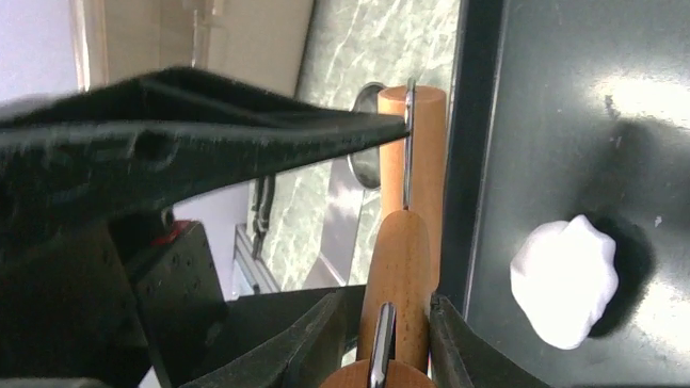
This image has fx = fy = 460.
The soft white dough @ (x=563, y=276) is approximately 54 millimeters in width.
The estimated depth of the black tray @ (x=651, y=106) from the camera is 216 millimeters.
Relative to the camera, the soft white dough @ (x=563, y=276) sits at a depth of 236 millimeters.
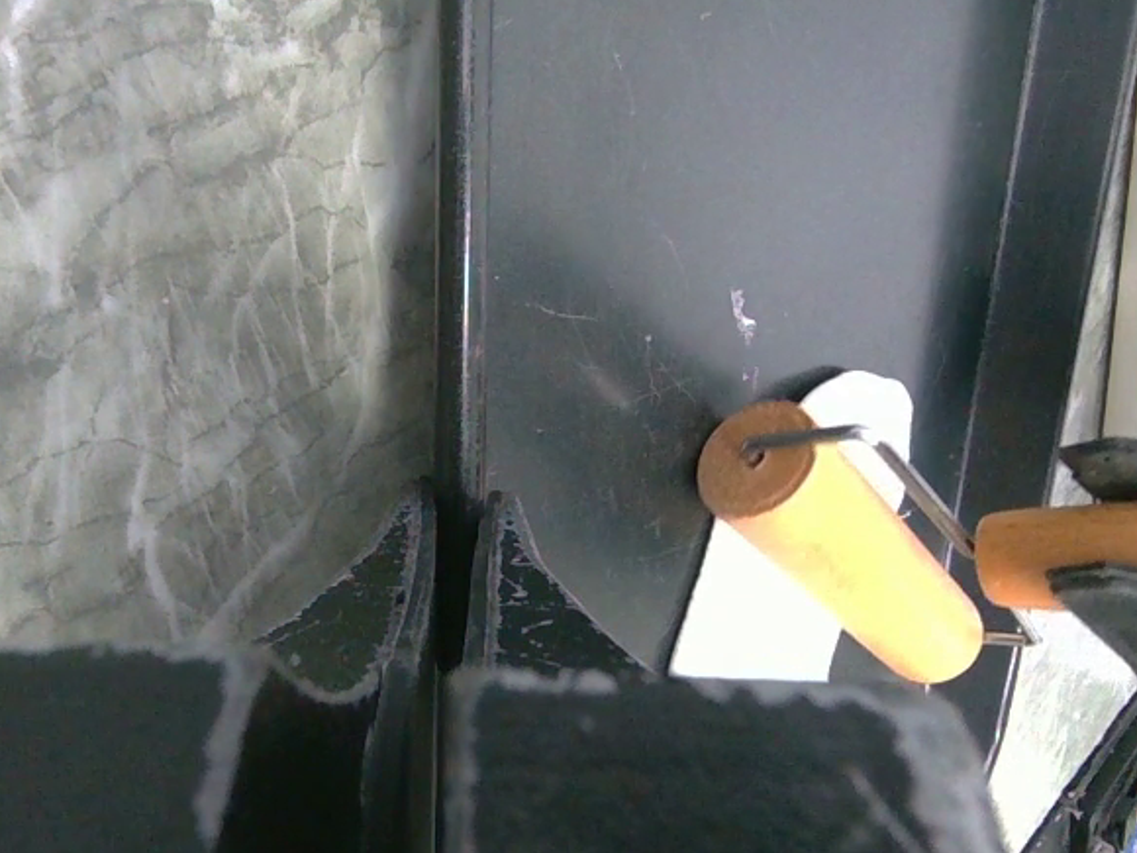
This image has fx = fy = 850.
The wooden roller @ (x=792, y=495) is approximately 26 millimeters in width.
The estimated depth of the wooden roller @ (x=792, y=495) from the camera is 180 millimeters.
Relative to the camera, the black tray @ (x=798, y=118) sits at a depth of 196 millimeters.
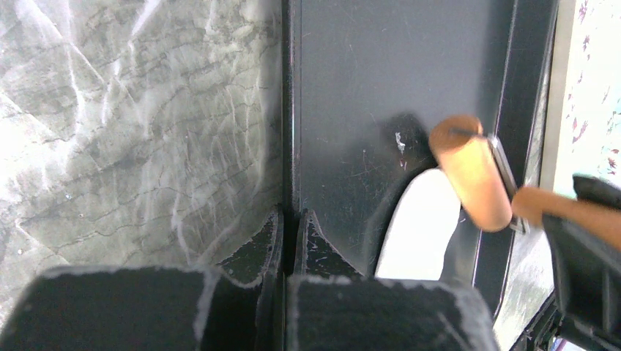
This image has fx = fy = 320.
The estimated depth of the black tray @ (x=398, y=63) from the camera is 181 millimeters.
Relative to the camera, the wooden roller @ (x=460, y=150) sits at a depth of 185 millimeters.
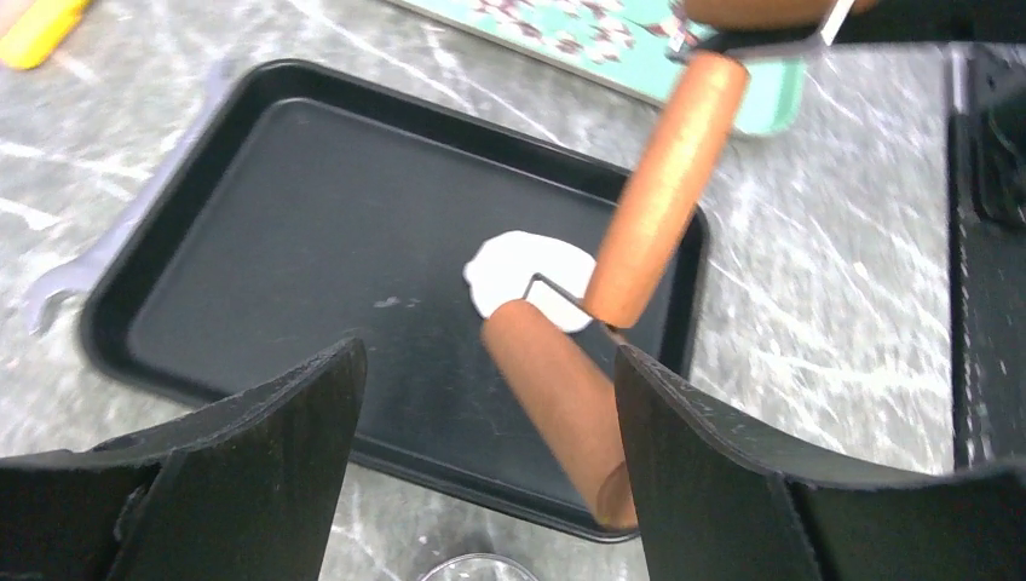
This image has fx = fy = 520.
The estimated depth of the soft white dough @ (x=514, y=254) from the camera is 355 millimeters.
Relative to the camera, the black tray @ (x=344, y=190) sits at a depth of 360 millimeters.
